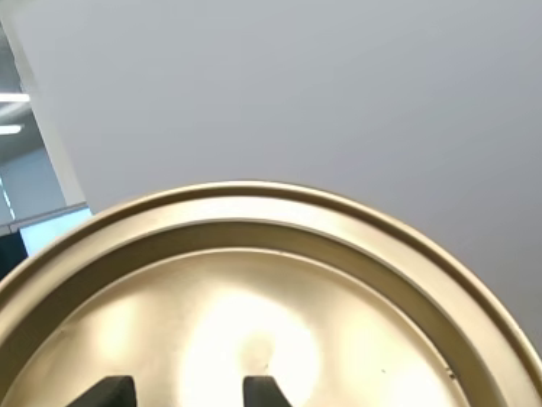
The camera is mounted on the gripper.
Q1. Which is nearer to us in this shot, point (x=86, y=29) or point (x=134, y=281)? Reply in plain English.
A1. Between point (x=134, y=281) and point (x=86, y=29), the nearer to the camera turns out to be point (x=134, y=281).

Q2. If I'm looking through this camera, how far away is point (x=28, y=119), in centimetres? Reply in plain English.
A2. The camera depth at point (x=28, y=119) is 363.5 cm.

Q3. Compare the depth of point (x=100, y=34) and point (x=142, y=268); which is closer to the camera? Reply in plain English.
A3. Of point (x=100, y=34) and point (x=142, y=268), the shallower in depth is point (x=142, y=268).

